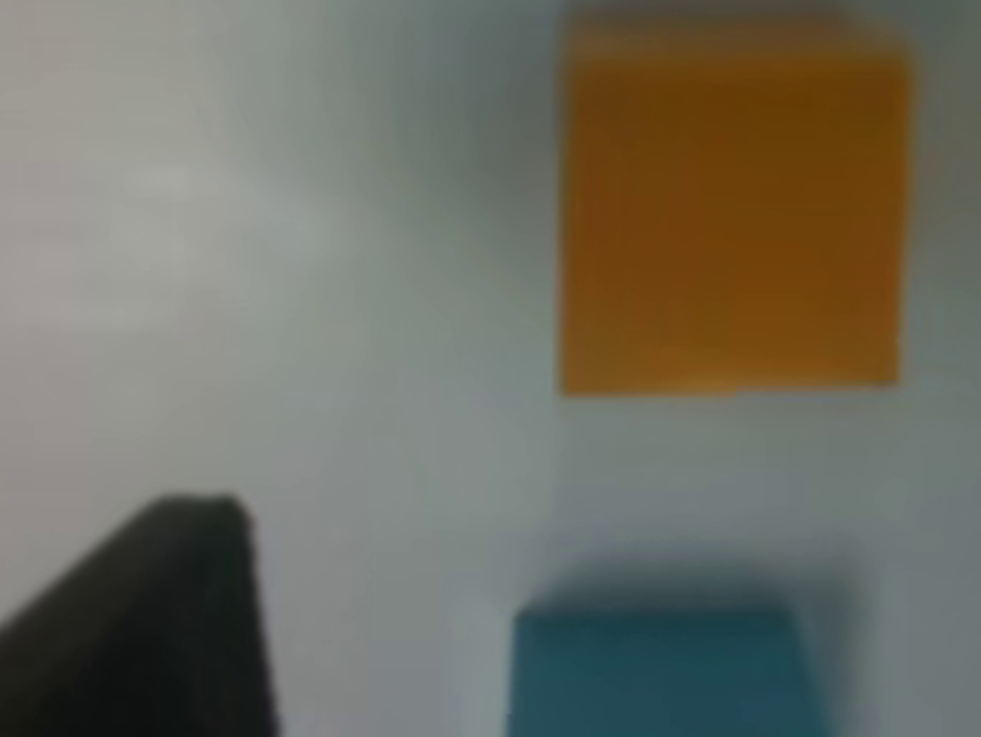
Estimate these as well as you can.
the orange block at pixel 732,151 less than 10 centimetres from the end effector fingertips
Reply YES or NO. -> YES
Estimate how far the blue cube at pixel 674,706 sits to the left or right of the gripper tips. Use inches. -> 0.5 inches to the left
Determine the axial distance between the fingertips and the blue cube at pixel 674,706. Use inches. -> 3.1 inches
